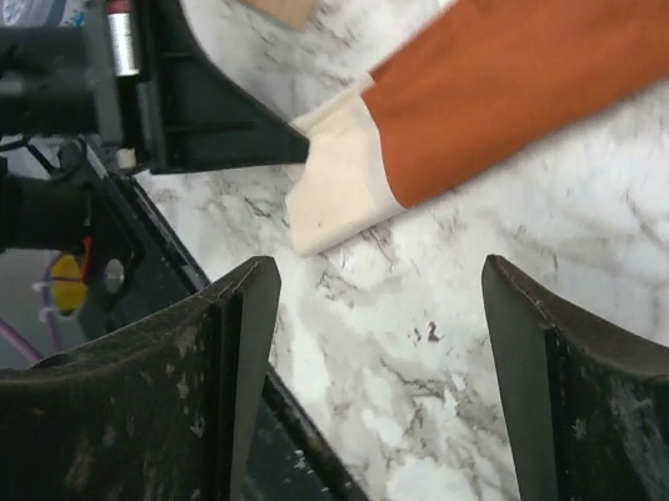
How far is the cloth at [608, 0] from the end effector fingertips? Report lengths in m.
0.15

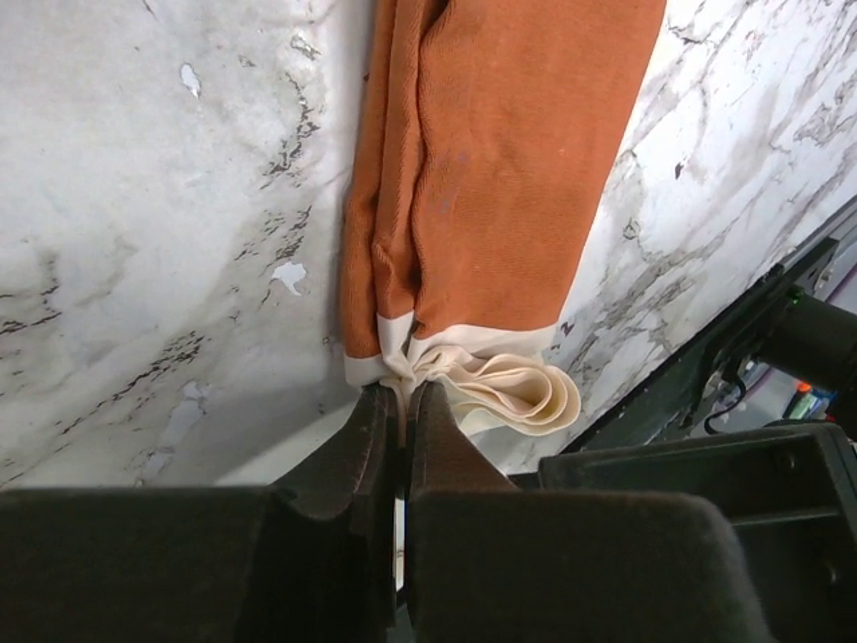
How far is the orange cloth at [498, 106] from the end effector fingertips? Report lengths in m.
0.08

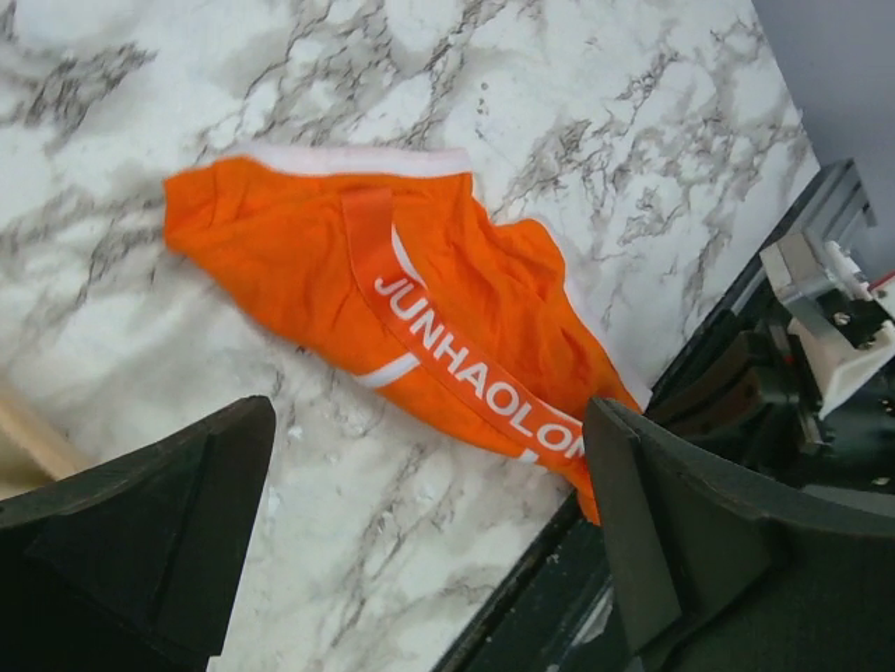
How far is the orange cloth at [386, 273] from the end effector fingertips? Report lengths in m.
0.18

